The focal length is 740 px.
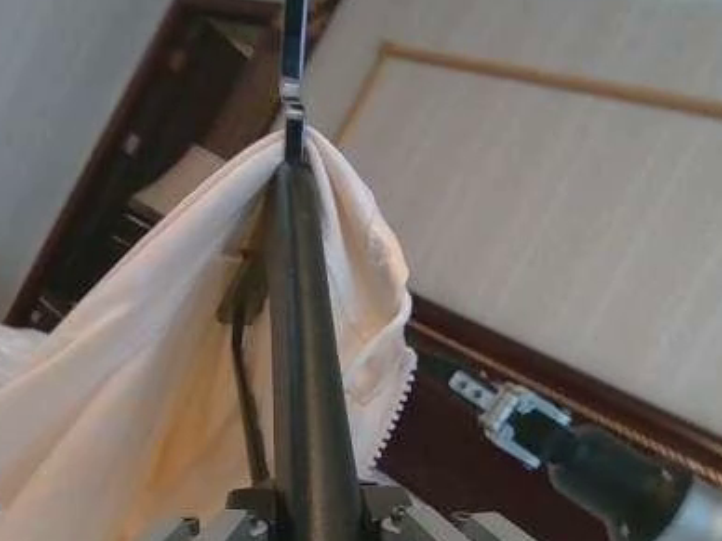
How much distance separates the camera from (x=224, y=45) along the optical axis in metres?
3.902

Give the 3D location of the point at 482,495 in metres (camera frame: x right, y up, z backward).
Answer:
(0.328, -0.610, -1.983)

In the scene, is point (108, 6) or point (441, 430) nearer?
point (441, 430)

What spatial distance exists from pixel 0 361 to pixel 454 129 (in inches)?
64.81

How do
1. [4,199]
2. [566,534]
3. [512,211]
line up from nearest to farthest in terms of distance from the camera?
[566,534] → [512,211] → [4,199]

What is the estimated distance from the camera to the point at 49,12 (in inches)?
133.25

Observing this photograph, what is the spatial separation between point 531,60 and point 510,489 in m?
1.364

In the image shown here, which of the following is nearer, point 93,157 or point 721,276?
point 721,276

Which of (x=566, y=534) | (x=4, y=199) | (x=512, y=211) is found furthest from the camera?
(x=4, y=199)

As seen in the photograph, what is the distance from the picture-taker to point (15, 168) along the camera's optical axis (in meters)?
3.490

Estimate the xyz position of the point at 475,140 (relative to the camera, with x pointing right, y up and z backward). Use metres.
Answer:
(0.363, 0.416, -2.475)

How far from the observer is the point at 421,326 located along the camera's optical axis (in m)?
2.242

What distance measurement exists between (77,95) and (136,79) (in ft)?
1.024

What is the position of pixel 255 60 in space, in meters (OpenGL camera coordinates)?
(-0.457, 0.901, -3.210)

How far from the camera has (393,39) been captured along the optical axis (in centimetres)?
284.4

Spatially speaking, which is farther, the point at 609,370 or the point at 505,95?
the point at 505,95

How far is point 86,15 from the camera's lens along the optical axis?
11.562ft

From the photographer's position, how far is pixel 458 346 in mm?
2151

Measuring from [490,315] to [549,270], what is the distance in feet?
0.681

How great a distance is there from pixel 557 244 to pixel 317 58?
1.333 m

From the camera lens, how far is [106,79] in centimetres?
370.2

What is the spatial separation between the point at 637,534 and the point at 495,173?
2.007 m

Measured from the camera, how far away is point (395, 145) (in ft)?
8.679
